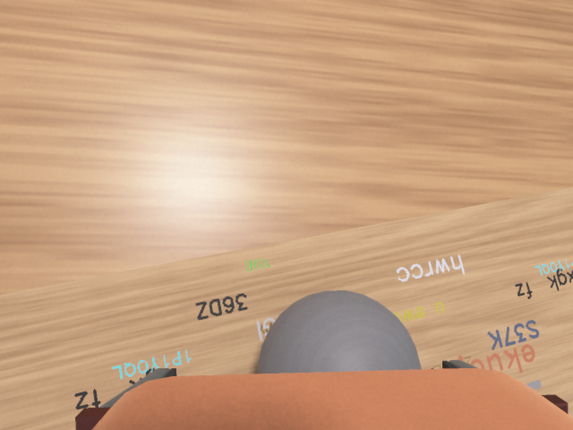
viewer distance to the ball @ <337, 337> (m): 0.15
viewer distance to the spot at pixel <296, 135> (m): 0.23
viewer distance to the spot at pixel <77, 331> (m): 0.19
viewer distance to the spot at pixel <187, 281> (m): 0.20
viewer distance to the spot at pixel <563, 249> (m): 0.25
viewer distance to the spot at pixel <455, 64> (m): 0.26
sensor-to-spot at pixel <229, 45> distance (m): 0.23
